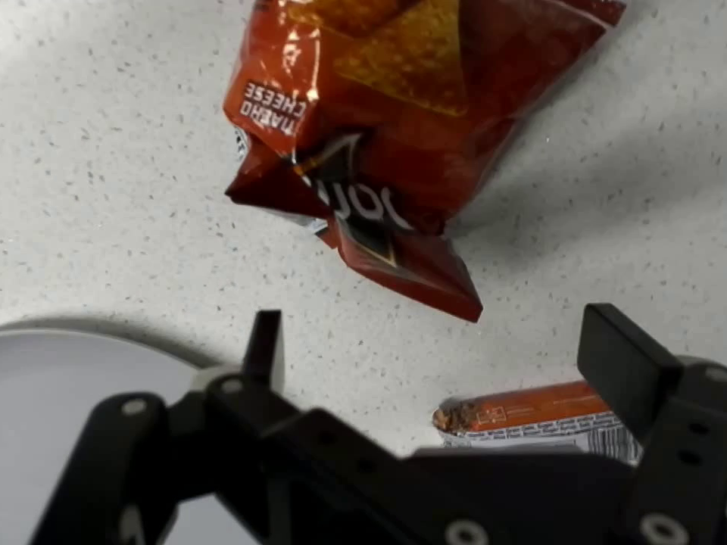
The distance between the lens and the point at [578, 99] is 0.235 metres.
The vector from the bar @ [519, 409] to the point at [101, 369] has a length of 0.218 metres.
Seen from the camera, the bag @ [398, 98] lies at a depth of 0.181 metres.
Of the two, the point at [311, 457] and the bar @ [519, 409], the farther is the bar @ [519, 409].
The range from the camera to the point at [585, 472] is 0.092 metres.
